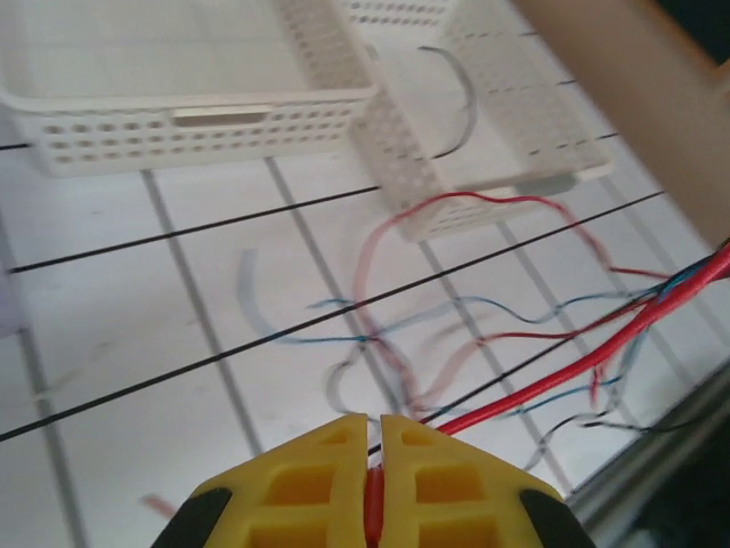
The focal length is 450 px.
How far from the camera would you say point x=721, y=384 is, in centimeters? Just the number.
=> 45.4
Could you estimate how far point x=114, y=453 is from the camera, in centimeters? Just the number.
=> 25.7
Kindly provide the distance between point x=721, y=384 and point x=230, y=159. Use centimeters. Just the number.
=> 52.4
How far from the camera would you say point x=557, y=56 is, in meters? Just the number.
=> 0.708
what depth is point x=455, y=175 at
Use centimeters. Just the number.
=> 46.2
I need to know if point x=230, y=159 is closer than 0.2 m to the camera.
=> no
